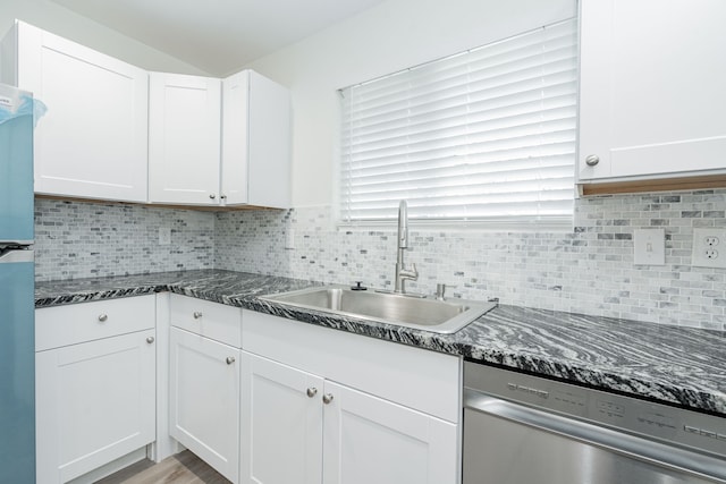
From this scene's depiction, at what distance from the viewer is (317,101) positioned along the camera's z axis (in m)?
2.08

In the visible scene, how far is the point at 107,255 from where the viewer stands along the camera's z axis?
211 centimetres

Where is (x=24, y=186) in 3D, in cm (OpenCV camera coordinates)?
(-123, -20, 125)

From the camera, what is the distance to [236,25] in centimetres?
202

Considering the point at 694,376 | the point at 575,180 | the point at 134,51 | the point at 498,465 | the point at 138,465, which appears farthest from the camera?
the point at 134,51

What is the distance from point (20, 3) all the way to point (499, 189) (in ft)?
8.36

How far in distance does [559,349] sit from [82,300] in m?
1.87

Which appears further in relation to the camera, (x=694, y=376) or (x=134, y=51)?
(x=134, y=51)

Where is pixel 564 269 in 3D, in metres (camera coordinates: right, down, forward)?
(0.76, 0.10, 1.30)

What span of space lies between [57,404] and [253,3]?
2.13 m

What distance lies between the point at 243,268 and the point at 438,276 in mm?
1501

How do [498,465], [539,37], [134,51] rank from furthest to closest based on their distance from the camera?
[134,51] > [539,37] > [498,465]

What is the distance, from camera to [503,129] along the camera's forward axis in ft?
4.83

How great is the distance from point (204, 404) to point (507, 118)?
6.26 ft

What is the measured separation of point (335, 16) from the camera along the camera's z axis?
6.31ft

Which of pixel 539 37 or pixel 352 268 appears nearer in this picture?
pixel 539 37

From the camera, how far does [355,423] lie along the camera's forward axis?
1129 mm

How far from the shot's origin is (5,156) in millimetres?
1199

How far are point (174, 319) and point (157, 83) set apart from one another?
1.36 metres

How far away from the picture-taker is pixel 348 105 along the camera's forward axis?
78.1 inches

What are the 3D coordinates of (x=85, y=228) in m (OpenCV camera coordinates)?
(-1.62, -0.08, 2.02)

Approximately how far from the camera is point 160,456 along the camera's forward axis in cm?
184

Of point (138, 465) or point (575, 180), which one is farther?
point (138, 465)
